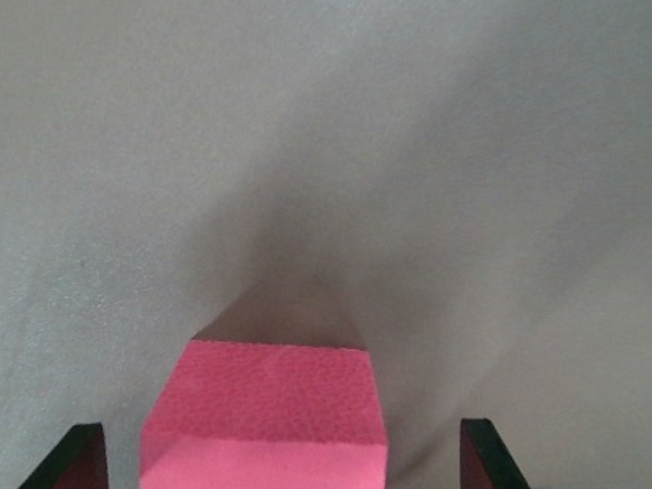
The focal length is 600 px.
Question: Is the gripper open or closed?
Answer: It is open.

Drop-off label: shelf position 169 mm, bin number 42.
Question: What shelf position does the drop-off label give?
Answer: 169 mm

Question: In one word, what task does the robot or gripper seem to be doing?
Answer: Grasping

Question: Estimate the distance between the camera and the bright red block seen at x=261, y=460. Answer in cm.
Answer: 14.2

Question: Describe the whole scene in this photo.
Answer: A pinkish-red block with a textured face sits at the bottom of the view on a plain grey surface. Dark gripper fingertips show at the lower left and lower right, on either side of the block. Soft shadows stretch across the surface behind it.

